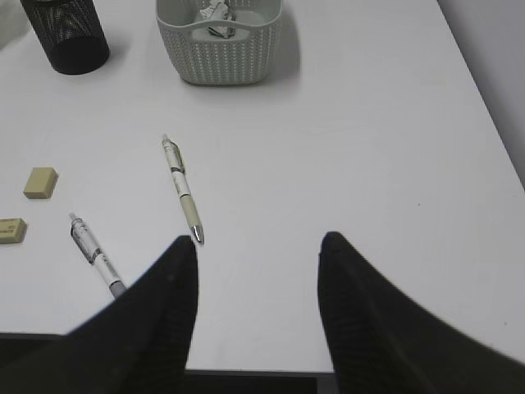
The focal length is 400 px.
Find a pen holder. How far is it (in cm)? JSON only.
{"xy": [66, 25], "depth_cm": 48.5}
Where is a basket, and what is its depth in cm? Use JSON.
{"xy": [207, 59], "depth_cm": 47.6}
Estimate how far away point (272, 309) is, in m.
0.343
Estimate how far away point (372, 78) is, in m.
0.526
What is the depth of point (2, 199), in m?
0.410
